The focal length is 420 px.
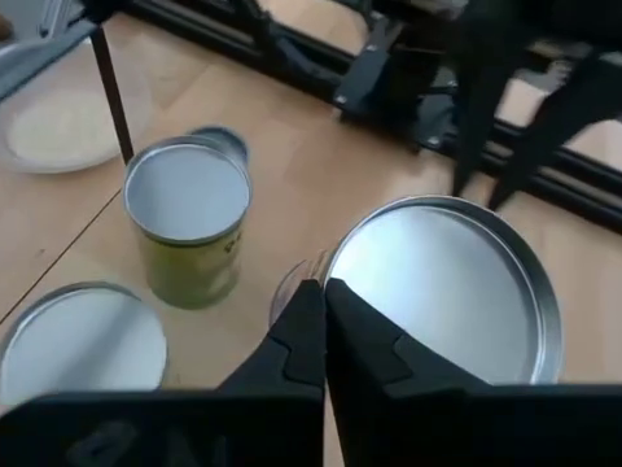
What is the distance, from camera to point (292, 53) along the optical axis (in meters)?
0.482

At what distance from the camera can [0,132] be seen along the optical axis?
377 mm

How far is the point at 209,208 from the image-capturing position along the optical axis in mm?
218

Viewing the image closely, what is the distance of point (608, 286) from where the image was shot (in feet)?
1.417

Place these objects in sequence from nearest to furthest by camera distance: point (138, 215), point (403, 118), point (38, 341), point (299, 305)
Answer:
point (299, 305) → point (38, 341) → point (138, 215) → point (403, 118)

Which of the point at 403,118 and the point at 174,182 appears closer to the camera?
the point at 174,182

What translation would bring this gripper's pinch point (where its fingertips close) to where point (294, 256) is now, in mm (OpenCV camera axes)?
(-19, 1, 263)

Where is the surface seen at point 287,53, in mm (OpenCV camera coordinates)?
(-28, -204, 474)

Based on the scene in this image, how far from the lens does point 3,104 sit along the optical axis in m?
0.391

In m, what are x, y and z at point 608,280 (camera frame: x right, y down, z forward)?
(0.297, 0.047, 0.435)

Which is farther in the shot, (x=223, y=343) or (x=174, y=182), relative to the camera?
(x=223, y=343)

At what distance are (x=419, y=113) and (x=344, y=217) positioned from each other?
0.162 meters

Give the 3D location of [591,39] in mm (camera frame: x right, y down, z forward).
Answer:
(119, -83, 185)

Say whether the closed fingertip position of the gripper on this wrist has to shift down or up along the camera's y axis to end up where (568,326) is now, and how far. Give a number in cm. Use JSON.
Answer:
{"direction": "down", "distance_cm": 6.7}

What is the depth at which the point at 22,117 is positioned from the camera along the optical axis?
0.387m

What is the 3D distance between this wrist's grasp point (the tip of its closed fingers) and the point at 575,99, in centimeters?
15.5

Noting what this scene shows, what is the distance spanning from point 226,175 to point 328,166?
0.720 ft

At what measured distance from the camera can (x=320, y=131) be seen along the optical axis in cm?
46.2

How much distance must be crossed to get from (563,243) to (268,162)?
1.038 ft

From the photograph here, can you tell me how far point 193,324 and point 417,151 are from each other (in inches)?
12.52

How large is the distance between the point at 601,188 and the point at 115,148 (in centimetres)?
52.8

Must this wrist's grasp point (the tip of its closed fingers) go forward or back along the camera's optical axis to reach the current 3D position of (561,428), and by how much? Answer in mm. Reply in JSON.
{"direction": "back", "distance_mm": 75}

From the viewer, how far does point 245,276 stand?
0.339 metres

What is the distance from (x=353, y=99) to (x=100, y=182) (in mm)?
277

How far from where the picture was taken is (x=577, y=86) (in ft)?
0.613

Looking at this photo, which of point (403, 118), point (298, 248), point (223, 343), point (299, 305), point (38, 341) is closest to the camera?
point (299, 305)
